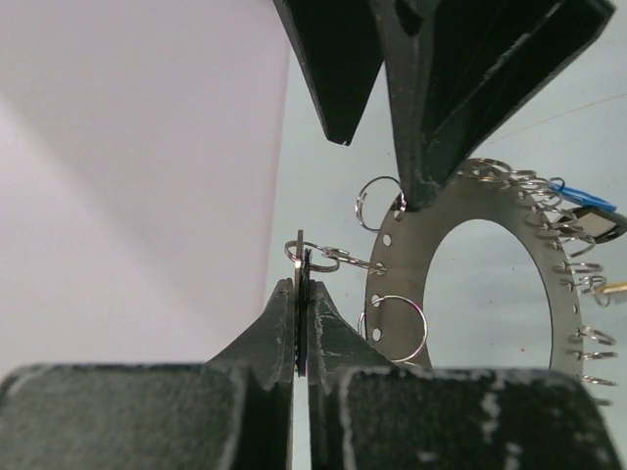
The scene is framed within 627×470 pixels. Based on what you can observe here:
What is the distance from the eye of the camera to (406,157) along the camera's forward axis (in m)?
0.136

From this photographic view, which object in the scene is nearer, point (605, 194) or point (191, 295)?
point (605, 194)

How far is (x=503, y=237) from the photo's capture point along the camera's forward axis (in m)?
0.386

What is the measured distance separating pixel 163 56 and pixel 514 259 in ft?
2.178

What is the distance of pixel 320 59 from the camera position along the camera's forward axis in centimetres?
16.8

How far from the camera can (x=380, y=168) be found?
21.85 inches

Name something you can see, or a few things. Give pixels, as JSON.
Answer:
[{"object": "key", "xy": [300, 250]}, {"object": "keyring", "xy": [478, 196]}]

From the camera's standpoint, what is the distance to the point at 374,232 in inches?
20.87

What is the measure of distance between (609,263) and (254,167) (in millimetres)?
610

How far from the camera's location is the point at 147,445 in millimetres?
31

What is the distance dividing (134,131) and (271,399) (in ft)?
2.415

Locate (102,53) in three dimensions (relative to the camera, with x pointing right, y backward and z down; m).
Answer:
(-0.347, -0.683, -0.298)

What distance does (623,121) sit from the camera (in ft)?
1.044

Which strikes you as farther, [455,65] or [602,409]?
[602,409]

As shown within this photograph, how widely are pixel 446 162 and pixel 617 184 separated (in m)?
0.248

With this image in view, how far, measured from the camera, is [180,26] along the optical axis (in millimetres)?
760

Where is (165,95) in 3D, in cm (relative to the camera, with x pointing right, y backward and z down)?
(-25.9, -72.9, -24.3)

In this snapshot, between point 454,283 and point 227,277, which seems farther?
point 227,277
